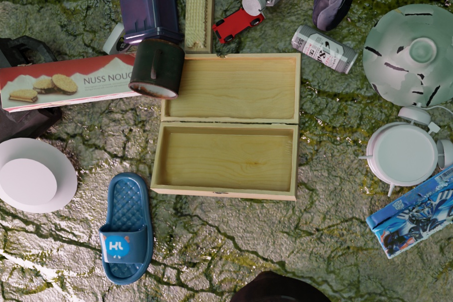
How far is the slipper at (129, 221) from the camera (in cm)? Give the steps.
Edges: (118, 173), (131, 283)
Actual size parallel to the image plane: about 20.7 cm
Size in the image = sqrt((131 - 118)^2 + (283 - 173)^2) = 111 px
Focal length: about 460 px
Depth = focal length * actual size / size in the image = 460 * 20.7 / 111 = 85.8 cm
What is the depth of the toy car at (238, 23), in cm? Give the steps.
Edges: (218, 39), (262, 13)
Actual size parallel to the image plane: about 9.0 cm
Size in the image = sqrt((262 - 218)^2 + (39 - 13)^2) = 51 px
Depth = focal length * actual size / size in the image = 460 * 9.0 / 51 = 81.2 cm
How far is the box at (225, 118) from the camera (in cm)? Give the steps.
Edges: (159, 127), (298, 126)
Actual size parallel to the image plane: about 24.2 cm
Size in the image = sqrt((298 - 159)^2 + (127 - 126)^2) = 139 px
Depth = focal length * actual size / size in the image = 460 * 24.2 / 139 = 80.1 cm
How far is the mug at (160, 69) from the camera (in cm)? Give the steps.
Edges: (163, 40), (152, 97)
Actual size parallel to the image plane: about 9.7 cm
Size in the image = sqrt((163 - 152)^2 + (97 - 40)^2) = 58 px
Depth = focal length * actual size / size in the image = 460 * 9.7 / 58 = 76.9 cm
